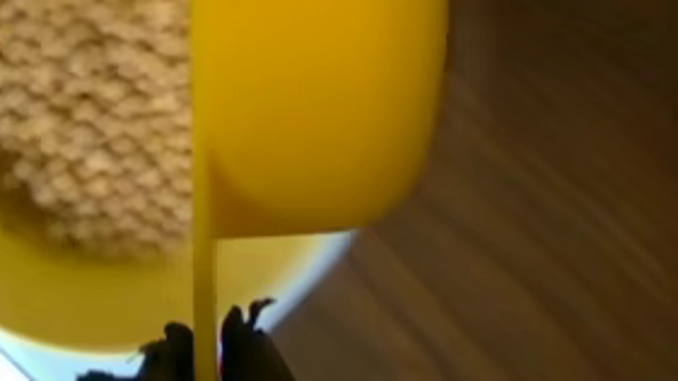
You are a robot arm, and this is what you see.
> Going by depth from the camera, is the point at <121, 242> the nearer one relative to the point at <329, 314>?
Yep.
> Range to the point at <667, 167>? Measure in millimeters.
292
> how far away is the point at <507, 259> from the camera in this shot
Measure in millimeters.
287
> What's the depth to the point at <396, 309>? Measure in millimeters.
283
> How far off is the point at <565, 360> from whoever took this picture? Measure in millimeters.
296
